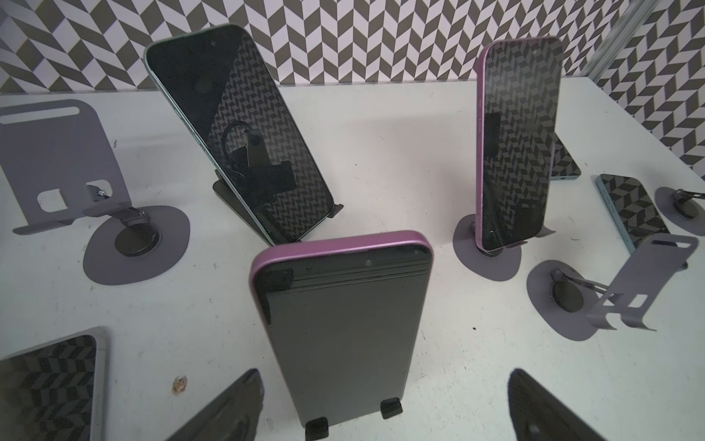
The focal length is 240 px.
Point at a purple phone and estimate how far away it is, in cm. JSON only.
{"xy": [339, 293], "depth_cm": 10.1}
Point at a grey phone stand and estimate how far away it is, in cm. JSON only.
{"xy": [564, 297], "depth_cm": 27.3}
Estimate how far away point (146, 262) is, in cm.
23.4
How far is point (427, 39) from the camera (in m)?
0.43
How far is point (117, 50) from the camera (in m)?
0.33
